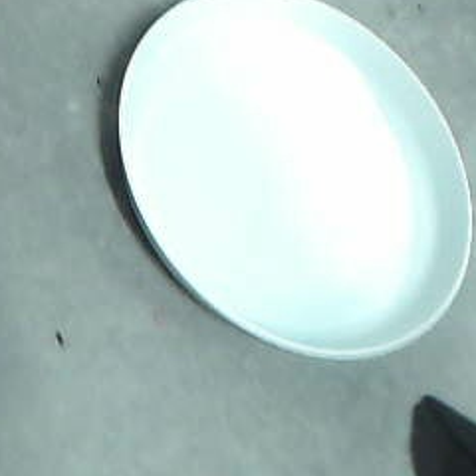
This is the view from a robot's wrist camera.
The true width of the white plate is 18.8 cm.
